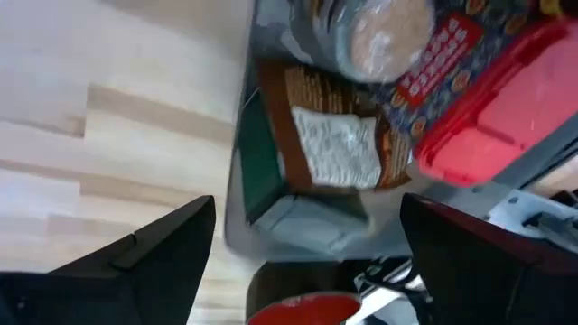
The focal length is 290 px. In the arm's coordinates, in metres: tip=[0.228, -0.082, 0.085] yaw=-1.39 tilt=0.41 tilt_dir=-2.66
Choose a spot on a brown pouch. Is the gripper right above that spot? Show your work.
Brown pouch: at (344, 150)
Going straight down, the gripper lands at: (303, 160)
Error right in the image ≈ 0.025 m
Error up in the image ≈ -0.012 m (measured in the arm's xy plane; from this camera angle, the point appears above the landing spot)
Image right, in the arm's axes = (cos(yaw), sin(yaw)) = (cos(-1.39), sin(-1.39)) = (0.180, -0.984)
Image up, in the arm's axes = (-sin(yaw), cos(yaw)) = (0.984, 0.180)
Move = error right * image right + error up * image up = 0.025 * (0.180, -0.984) + (-0.012) * (0.984, 0.180) = (-0.007, -0.027) m
Target = tip + move = (0.228, -0.082) + (-0.007, -0.027) = (0.221, -0.109) m
Distance to move = sqrt((-0.007)^2 + (-0.027)^2) = 0.028 m
Lined up (within 0.02 m)? 0.028 >= 0.02, so no
